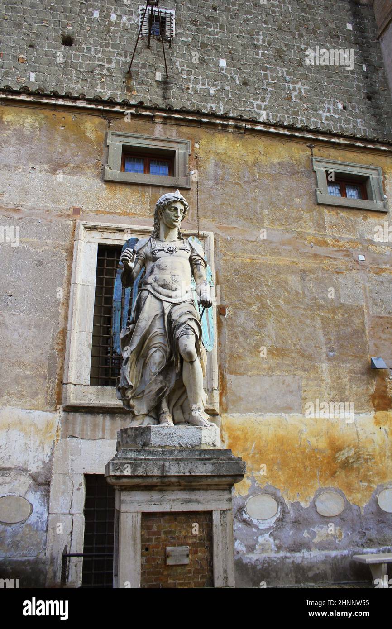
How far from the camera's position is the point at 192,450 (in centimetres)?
443

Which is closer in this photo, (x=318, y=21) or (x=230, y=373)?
(x=230, y=373)

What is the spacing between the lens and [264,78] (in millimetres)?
10961

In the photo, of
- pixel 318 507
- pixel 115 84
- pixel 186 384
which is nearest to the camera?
pixel 186 384

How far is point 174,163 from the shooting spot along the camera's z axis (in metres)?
9.80

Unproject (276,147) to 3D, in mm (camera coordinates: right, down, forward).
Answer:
(1595, -3292, 10258)

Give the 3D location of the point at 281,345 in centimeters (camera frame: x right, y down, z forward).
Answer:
(147, 54, 894)

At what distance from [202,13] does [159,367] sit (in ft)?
31.2

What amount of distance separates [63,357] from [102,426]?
125 centimetres

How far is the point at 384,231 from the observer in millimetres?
10195

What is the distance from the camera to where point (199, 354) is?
16.7 ft

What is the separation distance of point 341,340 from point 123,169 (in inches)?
199

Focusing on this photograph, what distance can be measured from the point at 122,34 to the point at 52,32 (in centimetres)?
138

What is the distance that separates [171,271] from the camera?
5457mm

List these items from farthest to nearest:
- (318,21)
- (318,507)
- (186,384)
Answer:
(318,21)
(318,507)
(186,384)

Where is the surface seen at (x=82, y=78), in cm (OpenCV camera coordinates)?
(-219, -453, 999)

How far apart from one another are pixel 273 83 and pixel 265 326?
5.48m

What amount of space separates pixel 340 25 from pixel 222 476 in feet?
38.1

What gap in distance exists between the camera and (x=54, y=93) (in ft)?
30.9

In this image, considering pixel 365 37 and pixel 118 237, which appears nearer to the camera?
pixel 118 237

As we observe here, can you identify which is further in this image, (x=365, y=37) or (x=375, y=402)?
(x=365, y=37)

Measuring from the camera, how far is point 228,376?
8.53 m

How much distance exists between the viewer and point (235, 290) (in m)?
9.09
